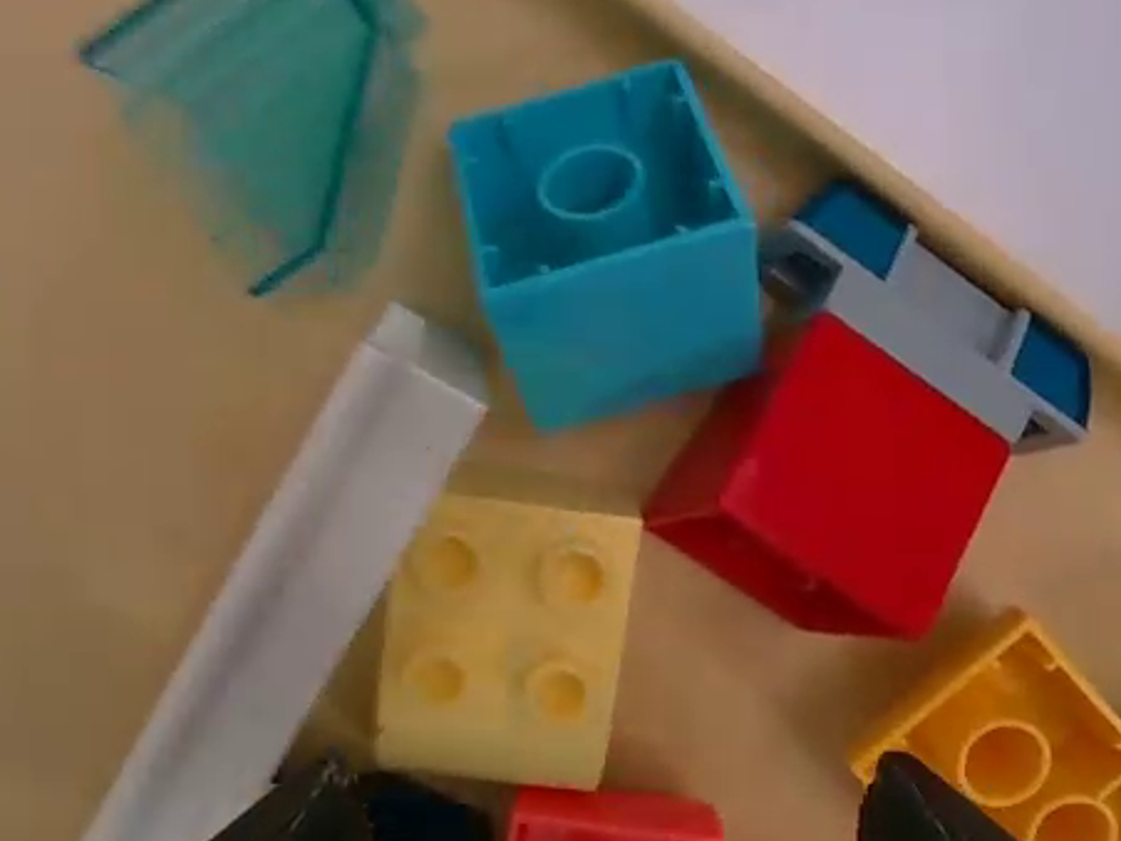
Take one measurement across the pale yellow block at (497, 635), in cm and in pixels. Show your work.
Actual size ≈ 4.5 cm
Edge pixels: (476, 779), (522, 473)
Apparent size = √((522 - 476)² + (779 - 473)²) = 309 px
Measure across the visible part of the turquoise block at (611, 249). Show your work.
Actual size ≈ 4.2 cm
Edge pixels: (566, 89), (655, 399)
Apparent size = √((655 - 566)² + (399 - 89)²) = 323 px
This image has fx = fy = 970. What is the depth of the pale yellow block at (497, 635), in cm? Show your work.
Distance from the camera = focal length · actual size / apparent size = 970 · 4.5 / 309 = 14.1 cm
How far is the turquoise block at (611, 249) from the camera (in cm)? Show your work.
Distance from the camera = focal length · actual size / apparent size = 970 · 4.2 / 323 = 12.6 cm
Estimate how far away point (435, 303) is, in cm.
14.0
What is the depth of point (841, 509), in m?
0.120
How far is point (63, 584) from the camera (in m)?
0.147
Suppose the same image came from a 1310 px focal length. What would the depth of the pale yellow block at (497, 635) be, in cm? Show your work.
Distance from the camera = focal length · actual size / apparent size = 1310 · 4.5 / 309 = 19.1 cm
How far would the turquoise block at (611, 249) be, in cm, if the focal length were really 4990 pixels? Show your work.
Distance from the camera = focal length · actual size / apparent size = 4990 · 4.2 / 323 = 64.9 cm
